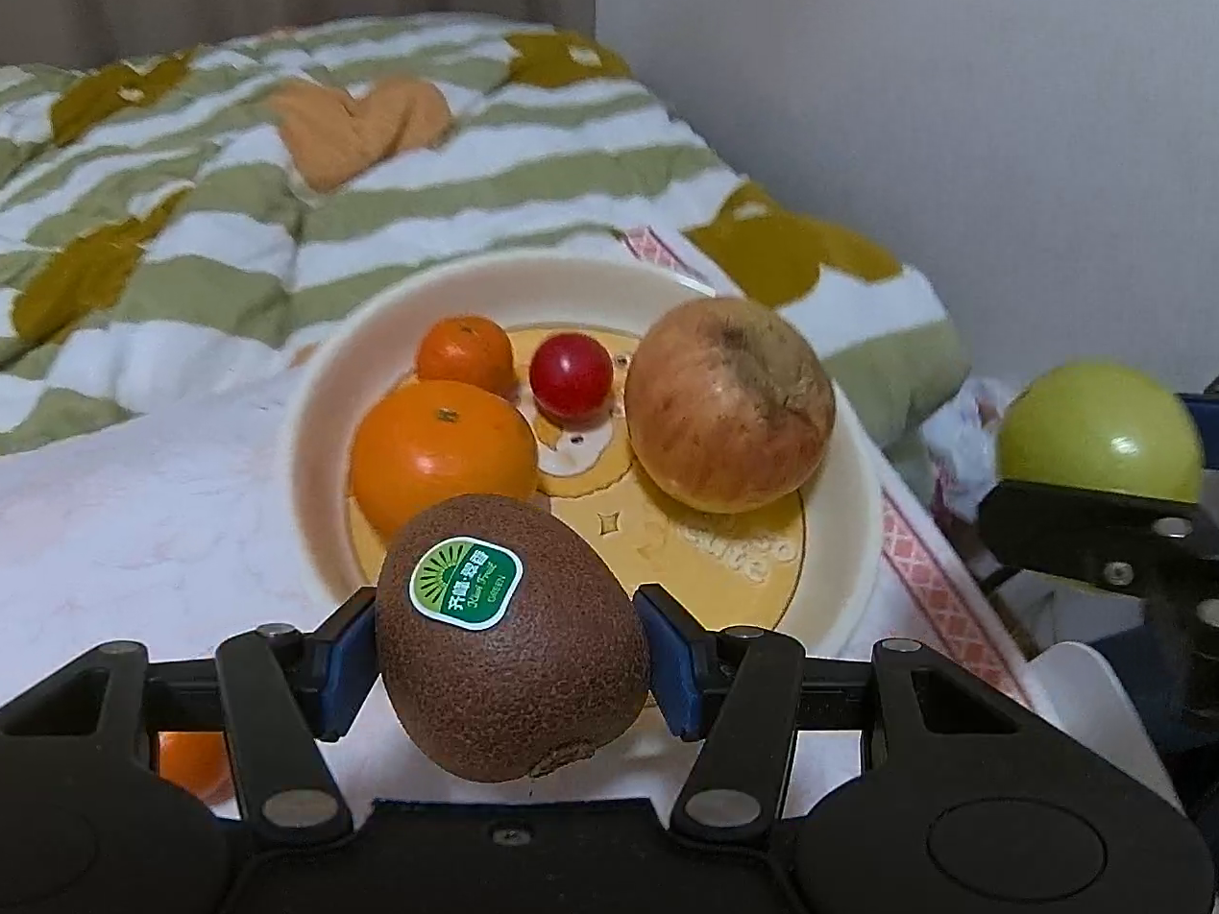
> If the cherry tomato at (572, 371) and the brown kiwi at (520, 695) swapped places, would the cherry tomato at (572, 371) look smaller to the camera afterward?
No
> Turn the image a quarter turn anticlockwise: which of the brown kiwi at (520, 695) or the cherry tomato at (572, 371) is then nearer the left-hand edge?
The cherry tomato
